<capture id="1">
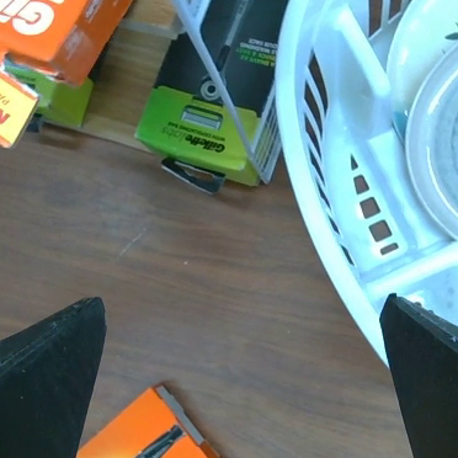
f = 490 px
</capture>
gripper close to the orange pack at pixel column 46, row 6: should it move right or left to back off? Right
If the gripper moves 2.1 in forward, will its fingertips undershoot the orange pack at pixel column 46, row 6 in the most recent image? Yes
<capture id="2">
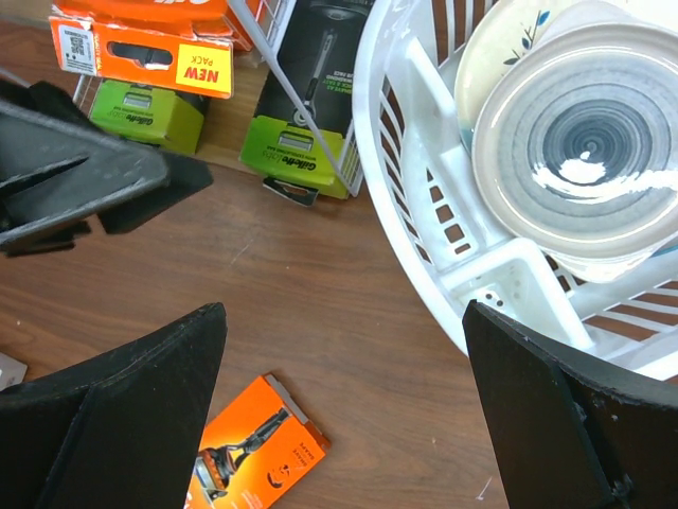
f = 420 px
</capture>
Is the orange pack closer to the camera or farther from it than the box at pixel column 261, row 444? Closer
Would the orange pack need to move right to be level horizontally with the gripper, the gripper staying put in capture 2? Yes
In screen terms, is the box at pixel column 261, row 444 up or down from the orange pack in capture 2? Down
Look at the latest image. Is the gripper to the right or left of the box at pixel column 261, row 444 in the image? Right
